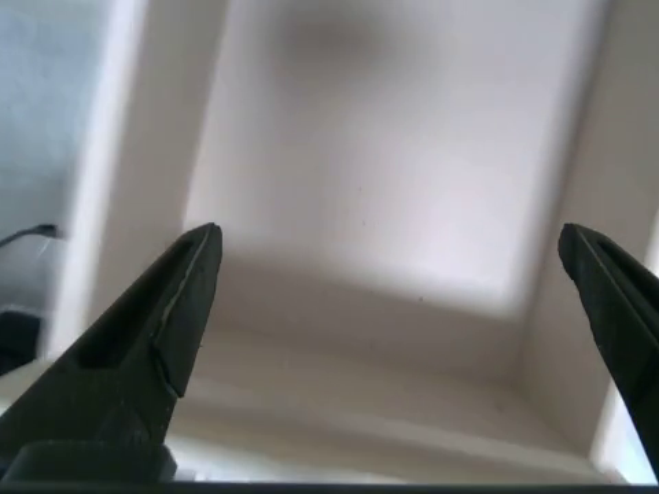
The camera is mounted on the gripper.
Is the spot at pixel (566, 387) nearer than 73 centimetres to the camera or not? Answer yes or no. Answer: Yes
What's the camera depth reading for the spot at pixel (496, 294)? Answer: It's 41.8 centimetres away.
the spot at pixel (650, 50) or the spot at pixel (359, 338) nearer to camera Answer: The spot at pixel (650, 50), it seems.
